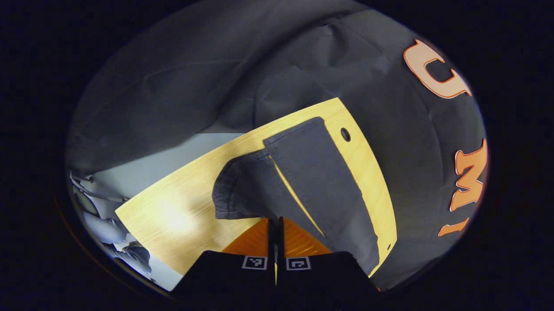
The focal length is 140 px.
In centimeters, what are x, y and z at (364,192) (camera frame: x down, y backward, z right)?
(16.2, -46.2, 34.7)

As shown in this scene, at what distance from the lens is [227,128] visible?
108.2 cm

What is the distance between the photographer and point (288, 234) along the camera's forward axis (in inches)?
3.89

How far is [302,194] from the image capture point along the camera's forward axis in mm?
316

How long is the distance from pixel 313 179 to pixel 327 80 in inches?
25.52

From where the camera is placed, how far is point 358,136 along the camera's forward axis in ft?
1.87

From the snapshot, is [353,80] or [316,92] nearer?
[353,80]

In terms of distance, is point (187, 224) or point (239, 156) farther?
point (239, 156)

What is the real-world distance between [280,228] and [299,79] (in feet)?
2.79

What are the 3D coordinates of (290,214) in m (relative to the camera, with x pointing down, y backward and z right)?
(0.148, -0.284, 0.029)

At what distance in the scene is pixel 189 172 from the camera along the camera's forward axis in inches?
8.30

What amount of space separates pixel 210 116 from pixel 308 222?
87.6cm

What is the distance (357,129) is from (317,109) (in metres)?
0.28

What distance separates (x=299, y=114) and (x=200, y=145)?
895 millimetres

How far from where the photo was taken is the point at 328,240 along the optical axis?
30.5 cm

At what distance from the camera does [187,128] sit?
30.68 inches

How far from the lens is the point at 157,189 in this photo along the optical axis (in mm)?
170

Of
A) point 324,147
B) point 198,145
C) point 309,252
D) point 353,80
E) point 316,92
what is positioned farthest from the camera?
point 198,145

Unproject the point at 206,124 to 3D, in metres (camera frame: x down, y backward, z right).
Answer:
(-0.253, -0.904, -0.506)

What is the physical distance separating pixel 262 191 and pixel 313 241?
0.19 metres

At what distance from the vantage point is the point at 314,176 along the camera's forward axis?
34.9 centimetres

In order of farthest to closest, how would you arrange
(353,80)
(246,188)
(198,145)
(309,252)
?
(198,145), (353,80), (246,188), (309,252)

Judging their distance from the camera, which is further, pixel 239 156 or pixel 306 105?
pixel 306 105
